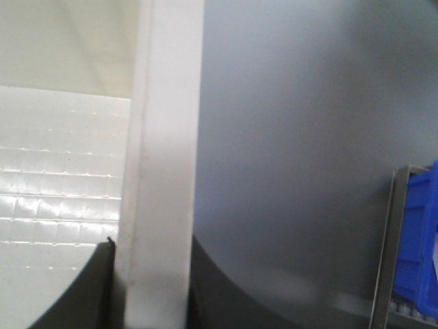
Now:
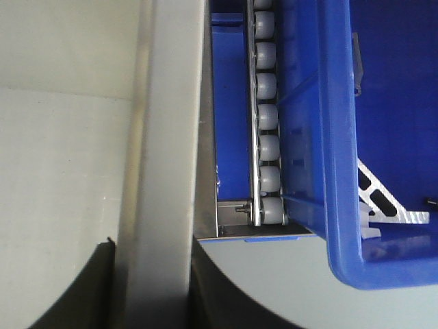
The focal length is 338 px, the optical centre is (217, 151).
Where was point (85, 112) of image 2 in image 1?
[82, 133]
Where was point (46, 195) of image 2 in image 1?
[41, 217]
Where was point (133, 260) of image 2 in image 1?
moved
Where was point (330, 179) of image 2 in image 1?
moved
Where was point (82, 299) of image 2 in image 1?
on the gripper
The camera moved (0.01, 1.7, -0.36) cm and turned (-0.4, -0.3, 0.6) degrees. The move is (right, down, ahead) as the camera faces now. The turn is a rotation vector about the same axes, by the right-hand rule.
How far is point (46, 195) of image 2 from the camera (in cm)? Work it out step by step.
Match in image 1: (41, 217)
Lens distortion: small
With the camera's turn undone = (41, 217) rotated by (0.4, 0.3, -0.6) degrees = (44, 216)
Disparity in y = 216 - 195 = 21 px
Pixels from centre = 216 - 151 = 65 px
Depth = (focal length · move down - pixels from centre · move ahead) / disparity = (338 · 1.7 - 65 · (-0.36)) / 21 = (574.6 - (-23.4)) / 21 = 598 / 21 = 28.5 cm
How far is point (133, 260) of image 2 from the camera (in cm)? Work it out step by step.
Match in image 1: it moved, so can't triangulate
Depth by eye ≈ 8.1 cm
